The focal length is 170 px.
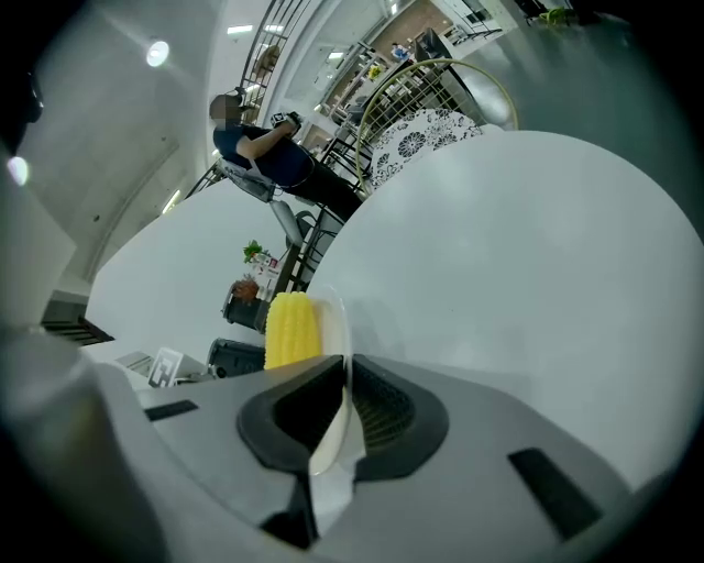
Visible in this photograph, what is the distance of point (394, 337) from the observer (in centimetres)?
14.6

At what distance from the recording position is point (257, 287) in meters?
1.233

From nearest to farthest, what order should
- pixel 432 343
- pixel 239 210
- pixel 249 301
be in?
pixel 432 343 < pixel 249 301 < pixel 239 210

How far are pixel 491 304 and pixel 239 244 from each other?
3.202 m

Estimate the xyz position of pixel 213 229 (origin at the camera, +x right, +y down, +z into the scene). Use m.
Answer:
(-2.378, -0.846, 2.351)

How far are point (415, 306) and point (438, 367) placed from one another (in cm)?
5.4

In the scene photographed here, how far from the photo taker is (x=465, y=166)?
0.129m

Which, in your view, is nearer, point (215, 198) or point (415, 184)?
point (415, 184)

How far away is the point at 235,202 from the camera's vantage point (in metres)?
2.646

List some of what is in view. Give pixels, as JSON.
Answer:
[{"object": "corn", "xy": [292, 329]}]

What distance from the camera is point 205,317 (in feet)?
6.634

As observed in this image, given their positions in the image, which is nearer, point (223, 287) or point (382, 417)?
point (382, 417)

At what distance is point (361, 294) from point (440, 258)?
0.106 metres

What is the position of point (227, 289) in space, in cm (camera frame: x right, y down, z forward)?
(-195.6, 18.5, 227.5)

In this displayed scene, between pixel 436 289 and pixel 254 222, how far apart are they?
335.3 cm

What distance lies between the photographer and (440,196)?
0.150 meters

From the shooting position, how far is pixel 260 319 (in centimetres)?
127.5

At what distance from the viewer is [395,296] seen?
0.163 meters
